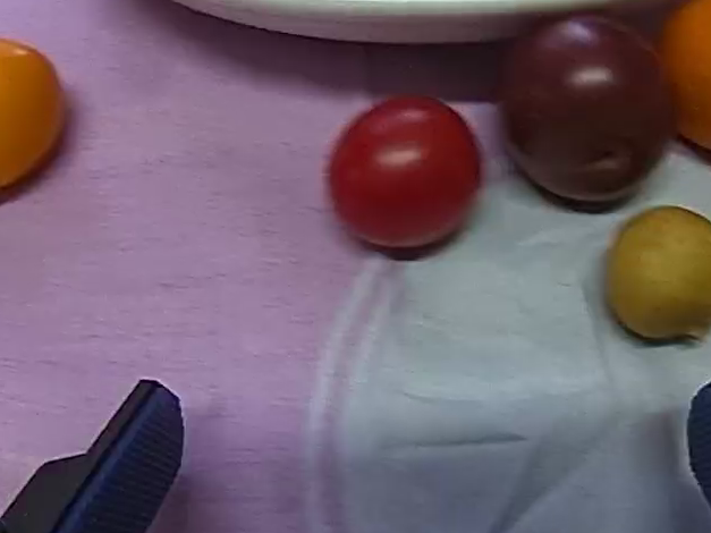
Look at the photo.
<question>Say the depth of the yellow-green round fruit near (x=673, y=269).
A: 7.1 centimeters B: 12.7 centimeters</question>
<answer>B</answer>
<question>Looking at the red cherry tomato near (x=408, y=161), how wide is it?
A: 5.1 centimeters B: 3.0 centimeters</question>
<answer>B</answer>
<question>Depth estimate for the red cherry tomato near (x=408, y=161), please.
A: 26.6 centimeters B: 13.4 centimeters C: 52.8 centimeters</question>
<answer>B</answer>
